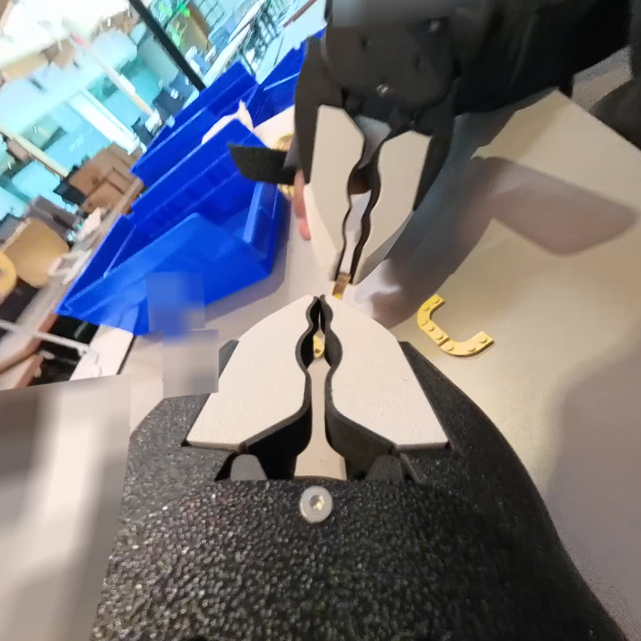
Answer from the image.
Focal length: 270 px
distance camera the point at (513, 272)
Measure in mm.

I'd say 169 mm.

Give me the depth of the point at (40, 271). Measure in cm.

The point at (40, 271) sits about 149.3 cm away.

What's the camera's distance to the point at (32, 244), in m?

Depth: 1.466 m.

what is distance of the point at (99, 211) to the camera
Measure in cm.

About 200.5 cm.

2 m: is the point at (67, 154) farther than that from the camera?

Yes.

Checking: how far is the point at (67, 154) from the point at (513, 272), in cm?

Around 729.4 cm.

